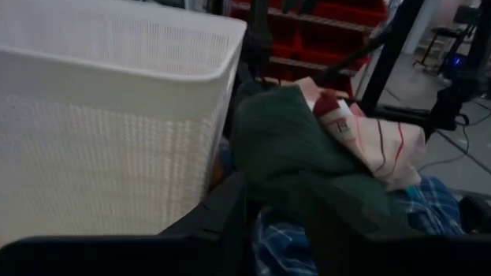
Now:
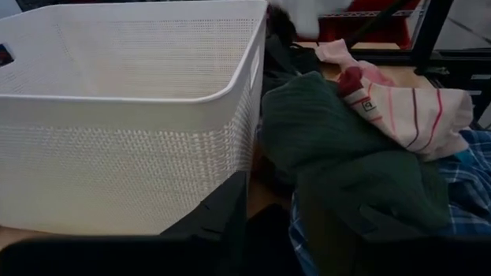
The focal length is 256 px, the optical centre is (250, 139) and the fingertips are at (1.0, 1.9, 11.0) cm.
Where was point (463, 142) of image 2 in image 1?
[416, 175]
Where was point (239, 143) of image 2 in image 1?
[209, 149]
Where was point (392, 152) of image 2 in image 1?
[362, 175]
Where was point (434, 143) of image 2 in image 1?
[396, 173]
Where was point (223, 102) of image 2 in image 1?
[209, 89]
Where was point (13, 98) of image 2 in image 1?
out of view
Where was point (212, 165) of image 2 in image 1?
[179, 165]
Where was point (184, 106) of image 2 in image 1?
[169, 84]
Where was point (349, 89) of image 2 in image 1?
[326, 109]
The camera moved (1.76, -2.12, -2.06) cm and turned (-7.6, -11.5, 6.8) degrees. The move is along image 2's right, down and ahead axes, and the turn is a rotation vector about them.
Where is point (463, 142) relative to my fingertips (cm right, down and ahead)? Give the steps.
In image 1: (416, 175)
Lens distortion: small
With the camera's turn undone = (416, 175) rotated by (7.6, 11.5, -6.8) degrees = (502, 117)
Shift in x = 502 − 463 = 39 px
Pixels from centre = 502 − 250 = 252 px
Depth = (focal length × move right − pixels from centre × move ahead) ÷ shift = (256 × 1.76 − 252 × (-2.06)) ÷ 39 = (450.56 − (-519.12)) ÷ 39 = 969.68 ÷ 39 = 24.9 cm
Right of the camera ≈ 21.0 cm
Down from the camera ≈ 0.2 cm
Offset = (right, down, depth) − fingertips = (21.0, 0.2, 24.9) − (1.0, 1.9, 11.0) = (20.0, -1.7, 13.9) cm
Between the fingers? no
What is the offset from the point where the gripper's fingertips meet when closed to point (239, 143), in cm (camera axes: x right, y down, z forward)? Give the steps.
In image 1: (209, 149)
Lens distortion: small
With the camera's turn undone = (209, 149) rotated by (7.6, 11.5, -6.8) degrees = (260, 117)
Shift in y = 117 − 143 = -26 px
Pixels from centre = 117 − 139 = -22 px
Depth = (focal length × move down − pixels from centre × move ahead) ÷ shift = (256 × (-2.12) − (-22) × (-2.06)) ÷ (-26) = (-542.72 − 45.32) ÷ (-26) = -588.04 ÷ (-26) = 22.6 cm
Right of the camera = (x − centre x) × depth ÷ focal length = (239 − 250) × 22.6 ÷ 256 = -1.0 cm
Down from the camera = (y − centre y) × depth ÷ focal length = (143 − 139) × 22.6 ÷ 256 = 0.4 cm
Offset = (right, down, depth) − fingertips = (-1.0, 0.4, 22.6) − (1.0, 1.9, 11.0) = (-2.0, -1.5, 11.6) cm
Between the fingers? no
